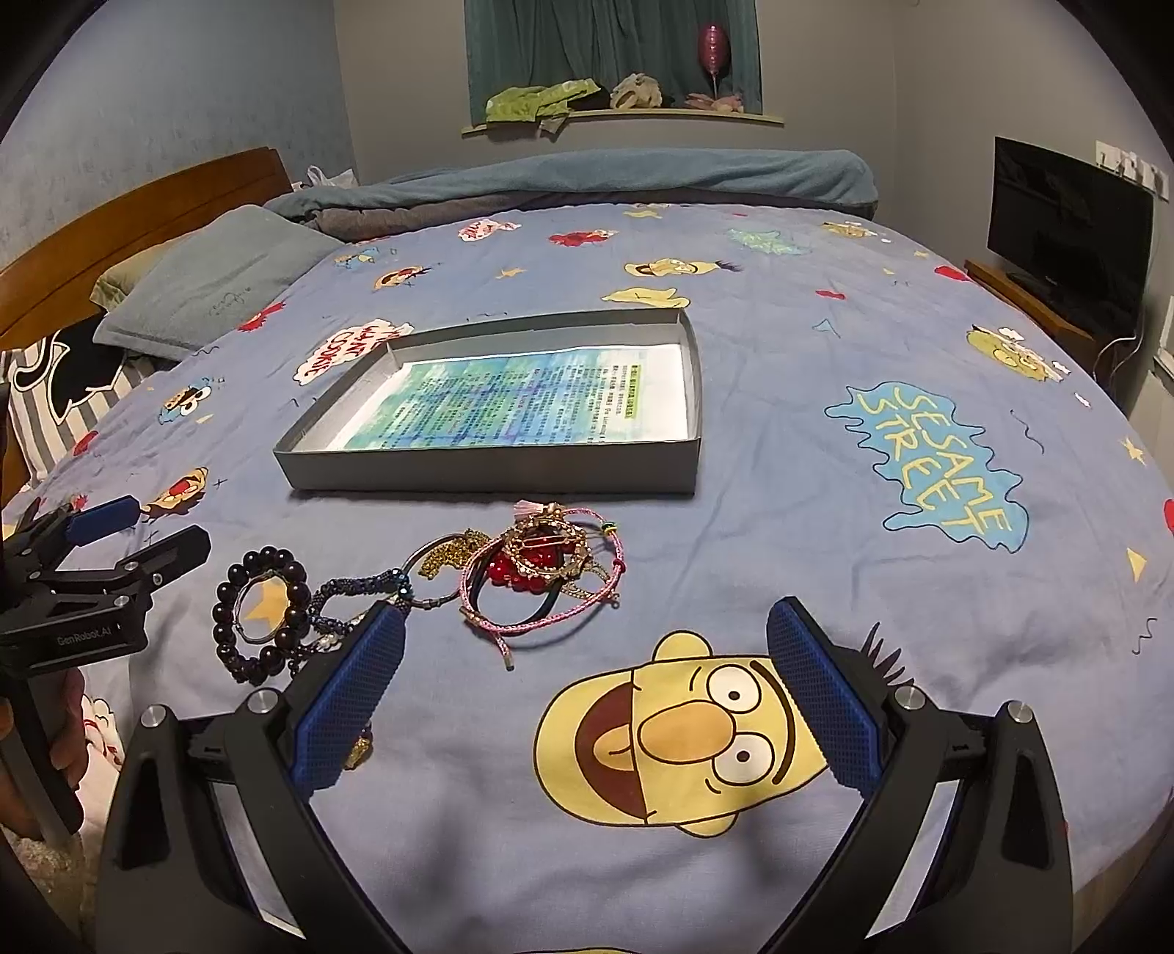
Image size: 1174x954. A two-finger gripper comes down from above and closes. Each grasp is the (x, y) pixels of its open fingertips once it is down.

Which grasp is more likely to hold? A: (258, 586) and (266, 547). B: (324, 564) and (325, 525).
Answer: A

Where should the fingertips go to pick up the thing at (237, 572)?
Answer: [[255, 591], [269, 540]]

